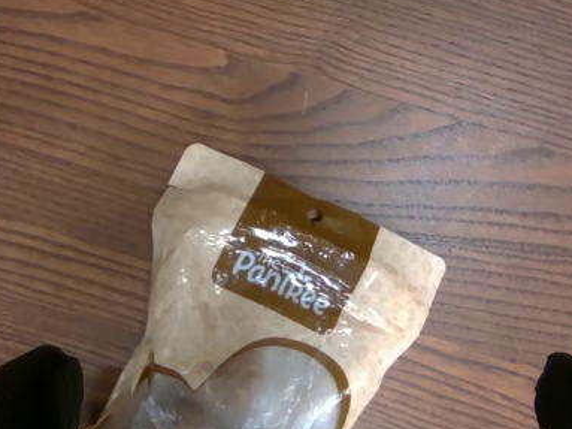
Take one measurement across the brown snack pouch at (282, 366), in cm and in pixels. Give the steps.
True size: about 12.7 cm
Edges: (150, 312), (368, 402)
Apparent size = sqrt((368 - 150)^2 + (402 - 312)^2) = 236 px
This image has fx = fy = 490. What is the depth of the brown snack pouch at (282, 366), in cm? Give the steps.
Depth = focal length * true size / apparent size = 490 * 12.7 / 236 = 26.4 cm
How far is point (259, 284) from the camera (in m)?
0.247
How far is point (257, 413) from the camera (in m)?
0.245
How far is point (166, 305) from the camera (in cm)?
23.4
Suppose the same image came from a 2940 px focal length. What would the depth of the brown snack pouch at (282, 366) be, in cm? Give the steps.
Depth = focal length * true size / apparent size = 2940 * 12.7 / 236 = 158.2 cm
